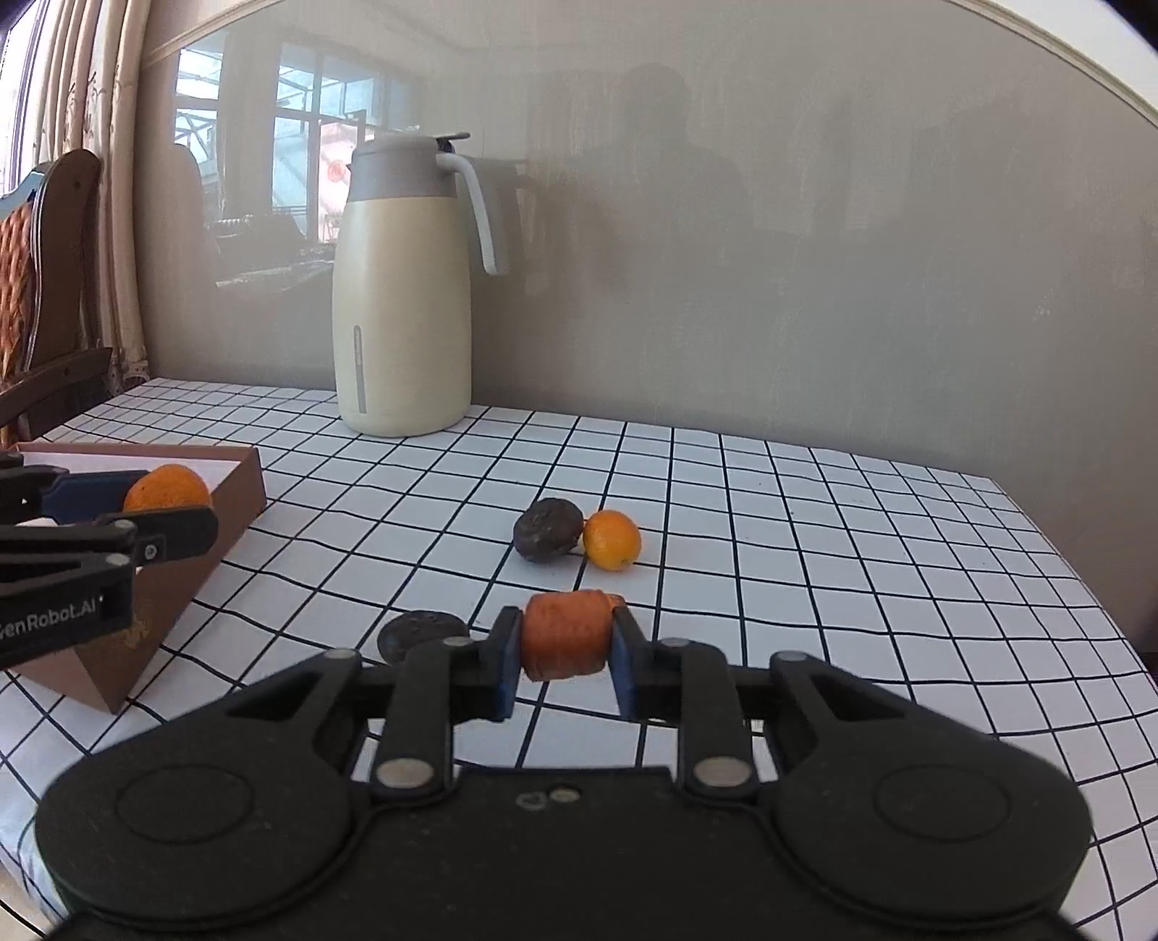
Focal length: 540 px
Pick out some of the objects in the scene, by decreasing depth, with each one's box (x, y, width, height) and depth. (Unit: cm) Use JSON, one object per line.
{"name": "cream thermos jug", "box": [332, 132, 174, 304], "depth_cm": 42.9}
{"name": "dark brown dried date", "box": [513, 497, 71, 65], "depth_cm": 30.9}
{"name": "dark brown dried date", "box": [377, 610, 92, 55], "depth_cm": 23.2}

